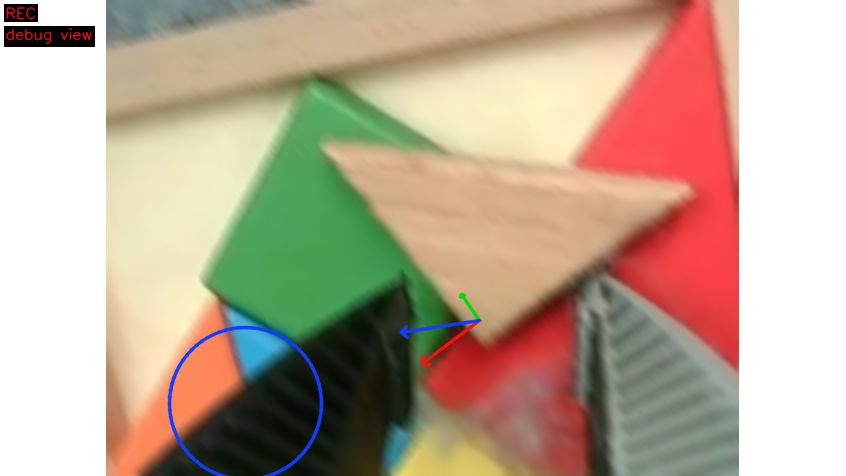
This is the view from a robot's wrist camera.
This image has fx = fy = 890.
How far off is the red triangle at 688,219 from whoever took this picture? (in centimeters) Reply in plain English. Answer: 12.1 centimeters, roughly.
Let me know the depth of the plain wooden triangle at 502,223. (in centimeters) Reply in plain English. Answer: About 11.5 centimeters from the camera.
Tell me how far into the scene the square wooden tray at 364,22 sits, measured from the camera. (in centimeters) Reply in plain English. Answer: The camera is 12.1 centimeters from the square wooden tray at 364,22.
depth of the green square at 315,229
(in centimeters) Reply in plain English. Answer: Estimated at 12.8 centimeters.
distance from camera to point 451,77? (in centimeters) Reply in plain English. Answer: The camera is 12.7 centimeters from point 451,77.
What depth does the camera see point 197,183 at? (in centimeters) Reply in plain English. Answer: The camera is 13.8 centimeters from point 197,183.
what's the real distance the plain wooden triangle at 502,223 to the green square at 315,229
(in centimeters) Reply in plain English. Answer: About 2.9 centimeters apart.
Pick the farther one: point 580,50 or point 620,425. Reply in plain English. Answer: Point 580,50, I'd say.
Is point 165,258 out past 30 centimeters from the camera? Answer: Nope.
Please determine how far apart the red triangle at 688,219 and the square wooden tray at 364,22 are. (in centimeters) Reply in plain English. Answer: Roughly 5.2 centimeters.
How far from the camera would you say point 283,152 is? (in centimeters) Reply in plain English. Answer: Depth: 12.5 centimeters.
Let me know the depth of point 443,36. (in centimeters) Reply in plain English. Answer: 12.0 centimeters.
